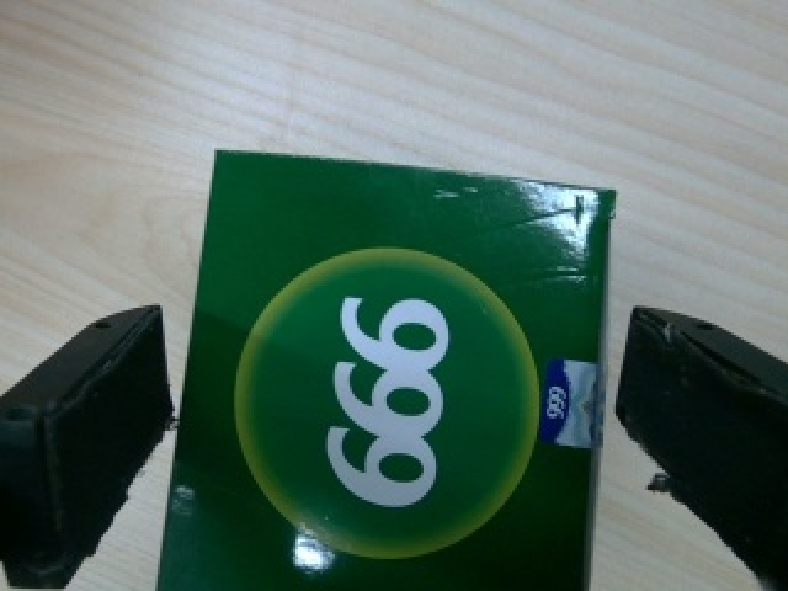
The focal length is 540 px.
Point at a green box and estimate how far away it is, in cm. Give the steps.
Position in the image: (385, 461)
Endpoints: (188, 369), (601, 403)
Span in the image = sqrt((601 - 188)**2 + (403 - 369)**2) = 414 px
Real span ~ 7.1 cm
Depth = focal length * real span / span in the image = 540 * 7.1 / 414 = 9.3 cm
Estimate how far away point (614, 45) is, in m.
0.181
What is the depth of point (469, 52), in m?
0.182
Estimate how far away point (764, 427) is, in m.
0.064
